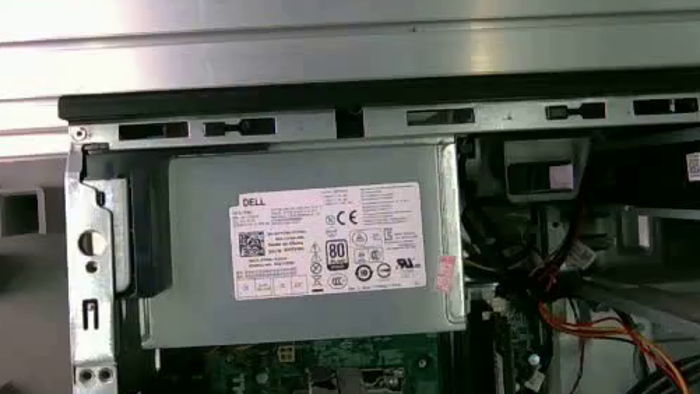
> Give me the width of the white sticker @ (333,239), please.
42 millimeters
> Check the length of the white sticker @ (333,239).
76 millimeters
